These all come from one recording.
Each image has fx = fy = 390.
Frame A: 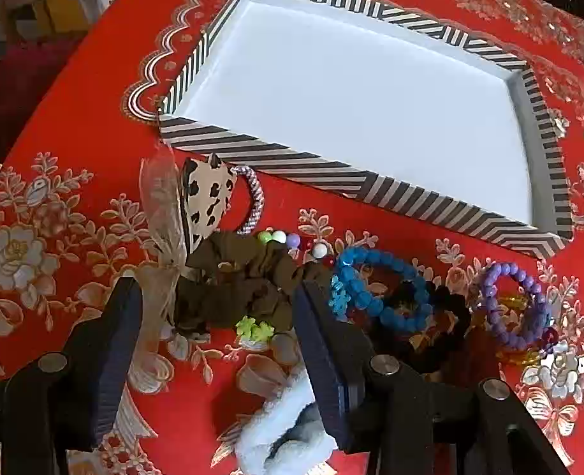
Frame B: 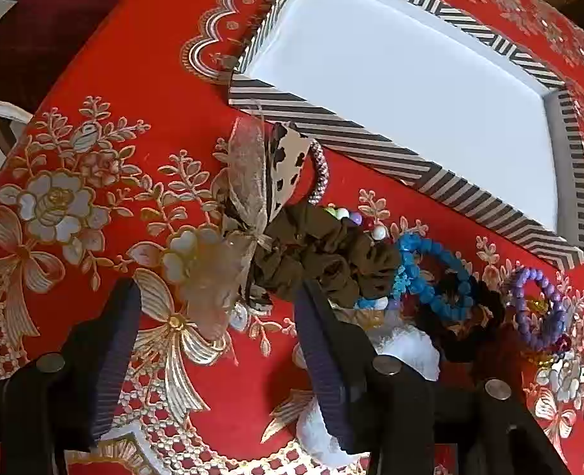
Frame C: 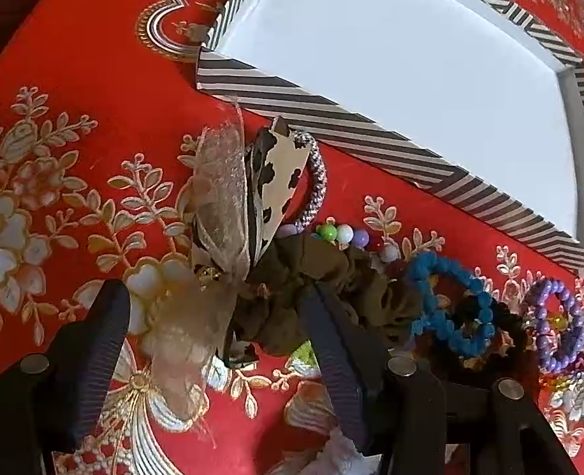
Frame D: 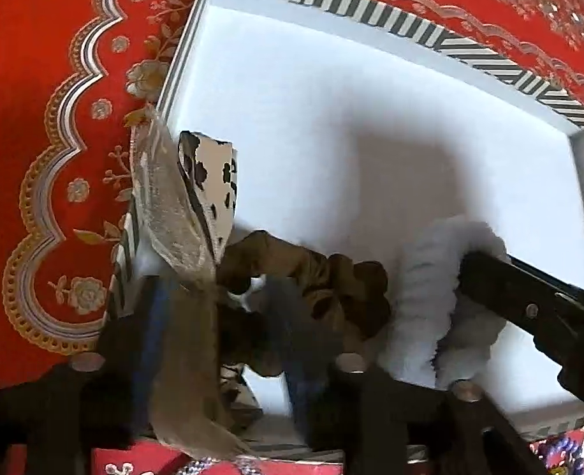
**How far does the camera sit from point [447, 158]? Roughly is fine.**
around 22 centimeters

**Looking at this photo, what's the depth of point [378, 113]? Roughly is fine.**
around 21 centimeters

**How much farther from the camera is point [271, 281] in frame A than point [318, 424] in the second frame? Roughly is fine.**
4 centimeters

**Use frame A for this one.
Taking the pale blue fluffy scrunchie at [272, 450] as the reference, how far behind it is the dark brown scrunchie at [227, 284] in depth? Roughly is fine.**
around 4 centimeters

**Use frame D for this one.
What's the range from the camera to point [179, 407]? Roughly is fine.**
around 11 centimeters

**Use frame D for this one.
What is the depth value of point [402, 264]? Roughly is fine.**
around 16 centimeters

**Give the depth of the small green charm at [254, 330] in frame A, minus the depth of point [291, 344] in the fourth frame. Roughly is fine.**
13 centimeters

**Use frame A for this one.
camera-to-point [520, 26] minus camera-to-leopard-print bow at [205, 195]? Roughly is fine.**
around 27 centimeters

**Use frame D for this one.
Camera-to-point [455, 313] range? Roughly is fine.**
around 15 centimeters

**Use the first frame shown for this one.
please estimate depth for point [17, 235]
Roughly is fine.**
around 22 centimeters

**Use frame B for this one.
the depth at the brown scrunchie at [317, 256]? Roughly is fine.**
around 21 centimeters

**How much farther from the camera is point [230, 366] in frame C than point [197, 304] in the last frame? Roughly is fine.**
3 centimeters

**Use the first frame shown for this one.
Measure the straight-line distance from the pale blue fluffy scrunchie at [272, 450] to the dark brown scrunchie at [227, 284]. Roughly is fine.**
around 9 centimeters

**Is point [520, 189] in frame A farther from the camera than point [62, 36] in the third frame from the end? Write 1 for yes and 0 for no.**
0

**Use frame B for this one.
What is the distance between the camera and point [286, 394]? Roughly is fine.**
around 21 centimeters

